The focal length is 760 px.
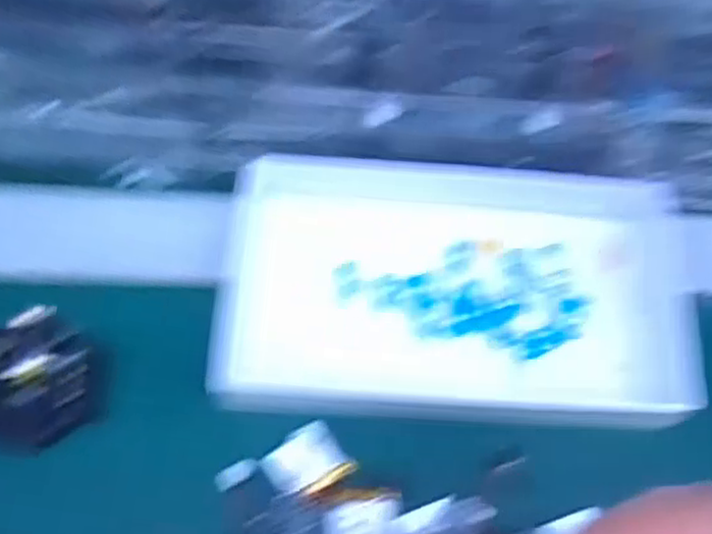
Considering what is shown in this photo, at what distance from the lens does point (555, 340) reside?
308mm

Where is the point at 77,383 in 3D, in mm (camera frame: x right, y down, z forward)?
(-106, 44, 296)

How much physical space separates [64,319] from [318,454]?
4.57 inches

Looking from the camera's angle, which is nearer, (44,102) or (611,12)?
(611,12)

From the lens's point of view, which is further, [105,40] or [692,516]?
[105,40]

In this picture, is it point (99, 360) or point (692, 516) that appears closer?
point (692, 516)

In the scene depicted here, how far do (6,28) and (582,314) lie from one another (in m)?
0.253

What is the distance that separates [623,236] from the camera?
324 millimetres

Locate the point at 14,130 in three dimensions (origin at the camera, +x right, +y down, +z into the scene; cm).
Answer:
(-14.8, -5.9, 33.9)

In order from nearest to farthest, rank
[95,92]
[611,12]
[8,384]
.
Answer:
[611,12], [8,384], [95,92]

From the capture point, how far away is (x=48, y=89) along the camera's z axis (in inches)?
12.72

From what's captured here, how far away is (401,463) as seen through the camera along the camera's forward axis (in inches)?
11.05

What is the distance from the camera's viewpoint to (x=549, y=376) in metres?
0.301

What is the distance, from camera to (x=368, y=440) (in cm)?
28.5

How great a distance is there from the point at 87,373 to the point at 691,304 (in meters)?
0.235

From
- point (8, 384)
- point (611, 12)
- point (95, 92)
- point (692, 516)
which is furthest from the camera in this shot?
point (95, 92)

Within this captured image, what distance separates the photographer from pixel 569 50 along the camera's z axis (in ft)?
0.916

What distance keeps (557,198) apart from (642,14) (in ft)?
0.298

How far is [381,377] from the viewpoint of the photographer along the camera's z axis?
0.300 meters

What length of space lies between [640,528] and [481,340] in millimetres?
156

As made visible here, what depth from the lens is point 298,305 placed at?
12.19 inches

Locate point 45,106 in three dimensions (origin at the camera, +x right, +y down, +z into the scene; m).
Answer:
(-0.132, -0.068, 0.331)

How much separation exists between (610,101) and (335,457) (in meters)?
0.176
